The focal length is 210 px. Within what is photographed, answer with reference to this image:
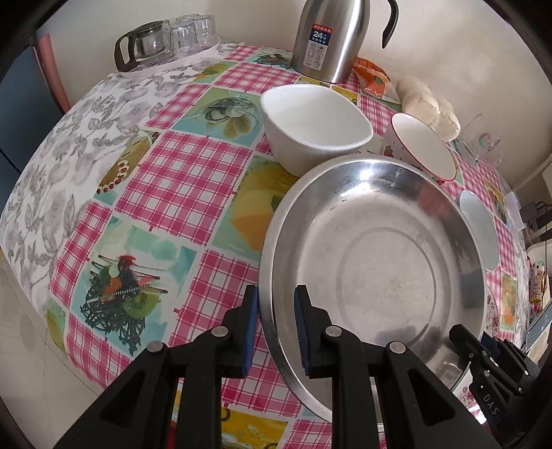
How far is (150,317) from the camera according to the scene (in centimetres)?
15.0

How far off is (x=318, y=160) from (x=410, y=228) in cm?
11.1

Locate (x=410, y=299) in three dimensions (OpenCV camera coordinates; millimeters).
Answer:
(117, 53, 151)

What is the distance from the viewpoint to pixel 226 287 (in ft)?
0.563

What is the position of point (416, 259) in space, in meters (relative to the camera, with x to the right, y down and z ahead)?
(0.133, 0.021, 0.166)

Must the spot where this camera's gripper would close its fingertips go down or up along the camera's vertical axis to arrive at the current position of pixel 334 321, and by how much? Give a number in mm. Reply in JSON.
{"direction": "down", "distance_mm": 25}

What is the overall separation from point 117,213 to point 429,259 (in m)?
0.324

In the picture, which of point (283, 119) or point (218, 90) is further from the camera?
point (218, 90)

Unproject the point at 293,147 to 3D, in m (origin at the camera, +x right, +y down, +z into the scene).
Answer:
(0.016, -0.077, 0.171)

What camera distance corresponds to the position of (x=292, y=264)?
0.149 meters

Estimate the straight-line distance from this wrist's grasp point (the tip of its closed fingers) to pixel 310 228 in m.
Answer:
0.062

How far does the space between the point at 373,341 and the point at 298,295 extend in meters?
0.086

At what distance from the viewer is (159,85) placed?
0.888 feet

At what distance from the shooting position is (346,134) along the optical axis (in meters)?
0.211

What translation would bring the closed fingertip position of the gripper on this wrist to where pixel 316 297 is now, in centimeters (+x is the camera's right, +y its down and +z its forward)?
(3.0, 0.9, 1.7)

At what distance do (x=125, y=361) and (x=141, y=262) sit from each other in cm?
9.7

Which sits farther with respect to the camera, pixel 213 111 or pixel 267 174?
pixel 213 111

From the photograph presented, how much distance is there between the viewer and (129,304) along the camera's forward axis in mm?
149

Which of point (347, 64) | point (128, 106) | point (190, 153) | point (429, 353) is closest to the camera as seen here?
point (429, 353)

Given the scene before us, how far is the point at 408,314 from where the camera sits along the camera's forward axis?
14.5 centimetres

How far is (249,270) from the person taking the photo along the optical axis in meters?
0.179

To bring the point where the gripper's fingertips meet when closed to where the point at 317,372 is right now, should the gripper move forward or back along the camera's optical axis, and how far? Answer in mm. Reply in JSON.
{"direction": "back", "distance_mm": 68}

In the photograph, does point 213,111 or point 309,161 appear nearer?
point 309,161

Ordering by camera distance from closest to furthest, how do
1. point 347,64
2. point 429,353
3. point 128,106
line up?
point 429,353 → point 128,106 → point 347,64

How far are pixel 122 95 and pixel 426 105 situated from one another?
58.1 centimetres

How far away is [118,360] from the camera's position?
0.129m
